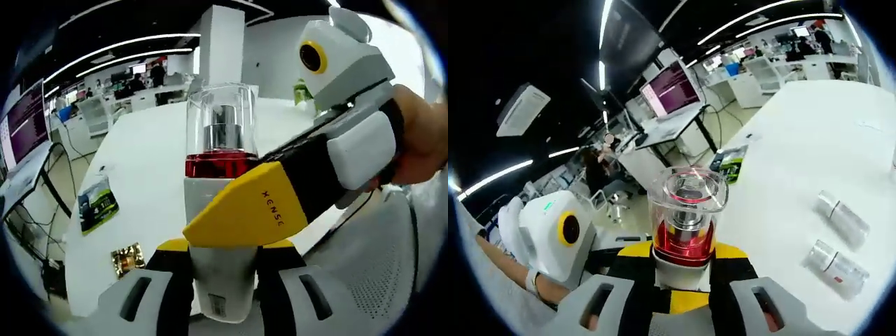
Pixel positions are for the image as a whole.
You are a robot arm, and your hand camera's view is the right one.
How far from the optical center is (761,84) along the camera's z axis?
148.7 cm

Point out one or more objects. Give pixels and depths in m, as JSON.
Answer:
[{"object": "green leaflet", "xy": [731, 164], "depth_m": 0.391}]

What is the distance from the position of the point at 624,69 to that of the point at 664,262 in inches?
34.65

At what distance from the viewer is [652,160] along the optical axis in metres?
1.772

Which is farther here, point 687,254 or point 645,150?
point 645,150

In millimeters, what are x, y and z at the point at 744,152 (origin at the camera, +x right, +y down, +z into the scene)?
(180, -66, 399)

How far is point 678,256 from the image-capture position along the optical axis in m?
0.077

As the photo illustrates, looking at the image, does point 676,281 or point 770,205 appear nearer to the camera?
point 676,281

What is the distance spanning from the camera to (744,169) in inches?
14.03

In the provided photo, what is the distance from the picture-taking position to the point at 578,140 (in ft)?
13.026

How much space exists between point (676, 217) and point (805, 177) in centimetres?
29.5

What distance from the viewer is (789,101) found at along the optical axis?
472 millimetres

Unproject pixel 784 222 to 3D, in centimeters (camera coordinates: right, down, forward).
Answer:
(17.2, 7.8, 19.8)

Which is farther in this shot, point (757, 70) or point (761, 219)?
point (757, 70)

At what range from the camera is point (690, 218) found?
7.5 cm

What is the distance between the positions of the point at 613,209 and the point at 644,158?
1.223 m

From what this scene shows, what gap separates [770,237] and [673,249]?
7.79 inches

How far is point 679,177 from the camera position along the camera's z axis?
0.083 m
